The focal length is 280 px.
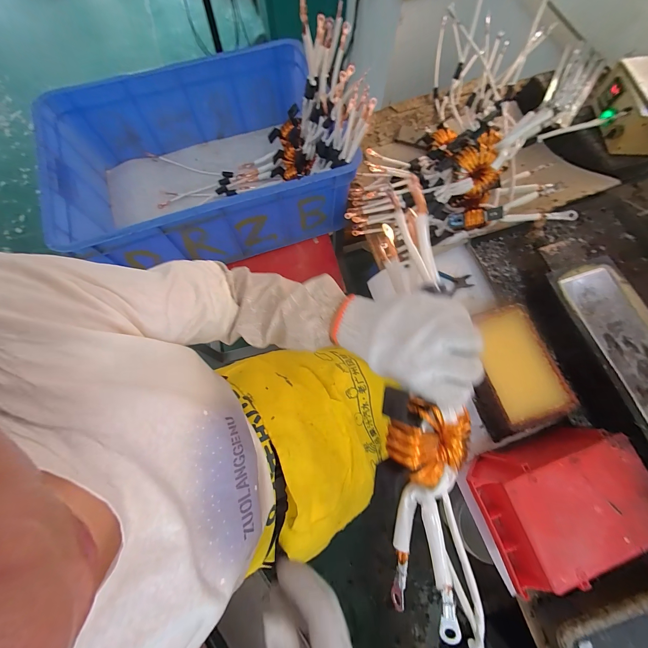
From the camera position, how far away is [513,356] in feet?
1.63

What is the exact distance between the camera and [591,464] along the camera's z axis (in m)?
0.40

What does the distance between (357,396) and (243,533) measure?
0.33 metres

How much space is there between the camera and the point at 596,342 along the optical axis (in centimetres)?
48.1

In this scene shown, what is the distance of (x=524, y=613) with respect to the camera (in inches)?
18.41

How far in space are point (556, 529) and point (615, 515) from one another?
90 mm

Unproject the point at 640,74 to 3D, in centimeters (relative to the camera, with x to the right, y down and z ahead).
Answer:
(68.9, -54.4, 60.2)

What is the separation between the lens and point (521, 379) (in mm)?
486

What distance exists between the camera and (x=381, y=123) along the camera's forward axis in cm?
77.5

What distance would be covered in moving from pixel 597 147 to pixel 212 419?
3.326ft

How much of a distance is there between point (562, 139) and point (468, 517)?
1.18 m

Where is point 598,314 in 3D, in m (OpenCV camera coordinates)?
(0.502, -0.017, 0.506)

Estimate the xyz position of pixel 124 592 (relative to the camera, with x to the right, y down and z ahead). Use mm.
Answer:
(-123, 166, 170)

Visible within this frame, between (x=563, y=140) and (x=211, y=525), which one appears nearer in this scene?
(x=211, y=525)

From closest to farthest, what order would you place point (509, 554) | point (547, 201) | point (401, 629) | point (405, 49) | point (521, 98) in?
point (509, 554) → point (547, 201) → point (521, 98) → point (401, 629) → point (405, 49)

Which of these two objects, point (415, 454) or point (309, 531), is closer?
point (415, 454)

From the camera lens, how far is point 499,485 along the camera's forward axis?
402 mm

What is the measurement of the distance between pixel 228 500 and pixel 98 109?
911 mm

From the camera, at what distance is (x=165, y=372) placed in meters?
0.24

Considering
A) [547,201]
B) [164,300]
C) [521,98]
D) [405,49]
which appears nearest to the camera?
[164,300]

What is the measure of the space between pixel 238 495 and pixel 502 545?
0.39 meters

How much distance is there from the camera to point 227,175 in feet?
2.49

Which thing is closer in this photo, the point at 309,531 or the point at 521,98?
the point at 309,531
